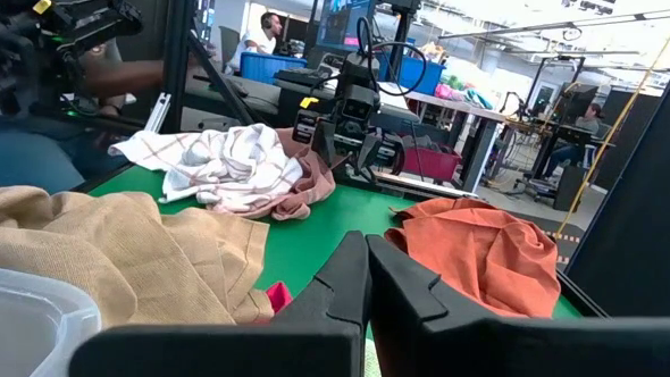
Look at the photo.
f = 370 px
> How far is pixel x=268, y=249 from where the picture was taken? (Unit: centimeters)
I'd say 46.1 centimeters.
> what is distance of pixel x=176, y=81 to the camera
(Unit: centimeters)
Looks like 68.6 centimeters.
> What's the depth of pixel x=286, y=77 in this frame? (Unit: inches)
Its depth is about 40.4 inches.
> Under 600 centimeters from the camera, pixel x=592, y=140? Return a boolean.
true
